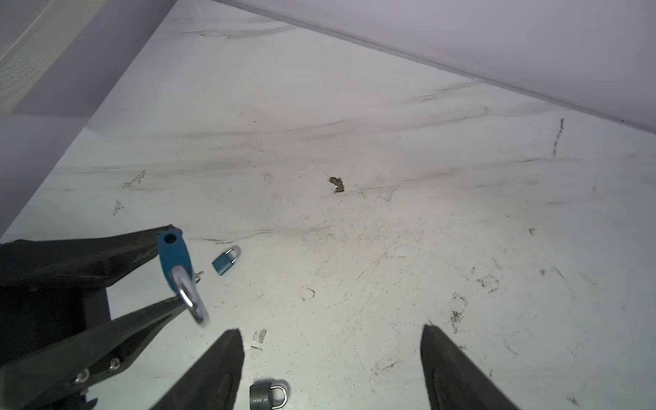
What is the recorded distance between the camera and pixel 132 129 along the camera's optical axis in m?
0.487

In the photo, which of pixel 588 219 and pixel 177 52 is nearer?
pixel 588 219

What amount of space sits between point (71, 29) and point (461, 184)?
0.639 m

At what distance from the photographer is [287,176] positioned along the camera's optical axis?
0.429 meters

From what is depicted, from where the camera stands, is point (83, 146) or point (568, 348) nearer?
point (568, 348)

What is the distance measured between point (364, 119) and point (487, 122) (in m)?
0.211

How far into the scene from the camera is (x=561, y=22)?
34.1 cm

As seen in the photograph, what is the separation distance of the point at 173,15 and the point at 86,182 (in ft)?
1.299

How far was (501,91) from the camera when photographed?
43.5 centimetres

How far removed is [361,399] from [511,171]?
1.286ft

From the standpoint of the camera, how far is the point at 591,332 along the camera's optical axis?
1.087 feet

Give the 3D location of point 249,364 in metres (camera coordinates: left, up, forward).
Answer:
(0.112, -0.213, 0.358)

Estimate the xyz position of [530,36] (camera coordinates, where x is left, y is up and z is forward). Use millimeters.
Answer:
(-312, 244, 373)

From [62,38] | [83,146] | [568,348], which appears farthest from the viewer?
[83,146]

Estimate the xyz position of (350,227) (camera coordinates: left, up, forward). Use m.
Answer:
(-0.036, -0.033, 0.396)

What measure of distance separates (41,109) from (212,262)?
0.448 meters

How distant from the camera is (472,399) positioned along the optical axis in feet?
0.207

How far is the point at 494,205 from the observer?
1.264 feet

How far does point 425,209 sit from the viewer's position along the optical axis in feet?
1.289

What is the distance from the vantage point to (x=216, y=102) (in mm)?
485

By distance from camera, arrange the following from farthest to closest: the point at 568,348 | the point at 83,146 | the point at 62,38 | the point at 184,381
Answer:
1. the point at 83,146
2. the point at 62,38
3. the point at 568,348
4. the point at 184,381

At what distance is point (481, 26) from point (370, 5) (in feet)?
0.635

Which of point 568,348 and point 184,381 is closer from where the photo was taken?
point 184,381
